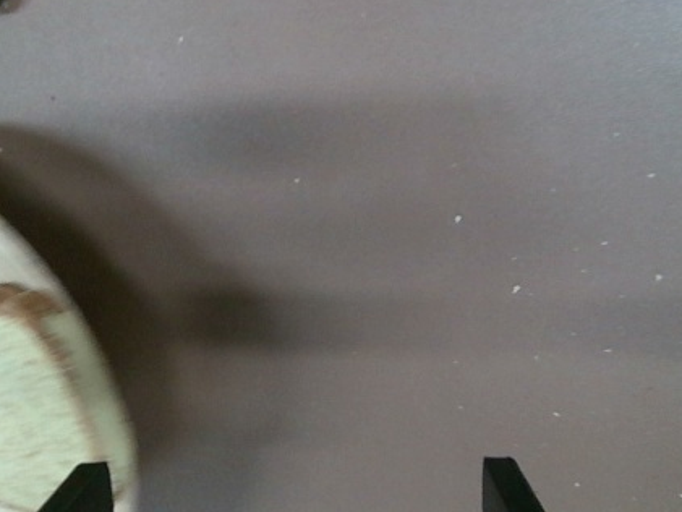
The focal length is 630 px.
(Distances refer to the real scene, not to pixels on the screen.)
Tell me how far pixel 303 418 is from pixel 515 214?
14.8 cm

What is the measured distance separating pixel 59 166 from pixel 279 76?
0.416ft

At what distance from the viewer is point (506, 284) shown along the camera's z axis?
0.285m

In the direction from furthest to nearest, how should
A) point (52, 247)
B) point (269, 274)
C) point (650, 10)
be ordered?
point (52, 247) > point (269, 274) > point (650, 10)

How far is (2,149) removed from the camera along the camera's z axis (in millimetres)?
324

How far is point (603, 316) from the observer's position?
0.279 metres

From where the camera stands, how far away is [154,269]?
1.055 ft

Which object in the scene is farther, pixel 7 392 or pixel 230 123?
pixel 230 123

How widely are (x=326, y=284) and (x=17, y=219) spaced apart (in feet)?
0.563

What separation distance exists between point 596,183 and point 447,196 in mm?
63

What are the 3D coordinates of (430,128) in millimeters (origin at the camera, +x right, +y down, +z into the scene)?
(39, -56, 274)

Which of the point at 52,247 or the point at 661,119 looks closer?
the point at 661,119

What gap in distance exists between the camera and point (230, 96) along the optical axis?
29.0 cm

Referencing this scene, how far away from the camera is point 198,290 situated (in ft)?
1.046

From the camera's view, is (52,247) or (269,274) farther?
(52,247)

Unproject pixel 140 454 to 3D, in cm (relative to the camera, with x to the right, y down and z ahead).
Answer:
(-11.3, 11.1, 35.3)

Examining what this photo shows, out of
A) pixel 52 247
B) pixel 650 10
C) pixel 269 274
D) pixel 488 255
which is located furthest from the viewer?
pixel 52 247

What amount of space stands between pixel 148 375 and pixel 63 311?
0.091m

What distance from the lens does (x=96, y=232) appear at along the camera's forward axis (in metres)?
0.323

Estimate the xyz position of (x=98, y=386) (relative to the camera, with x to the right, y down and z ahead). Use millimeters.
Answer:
(-101, 54, 261)

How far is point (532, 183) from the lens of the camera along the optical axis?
27.1 cm

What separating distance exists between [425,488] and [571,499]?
70 mm

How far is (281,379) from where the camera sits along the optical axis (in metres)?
0.322
